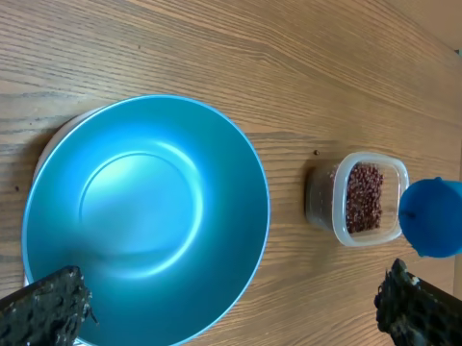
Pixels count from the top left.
The gap between the jaw tips and the round blue bowl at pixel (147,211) is about 18.5 centimetres.
For the fingertips to be even with the small blue scoop, the arm must advance 20.7 centimetres.
With respect to the gripper tips, the lateral displacement of the small blue scoop is 21.7 centimetres to the right.
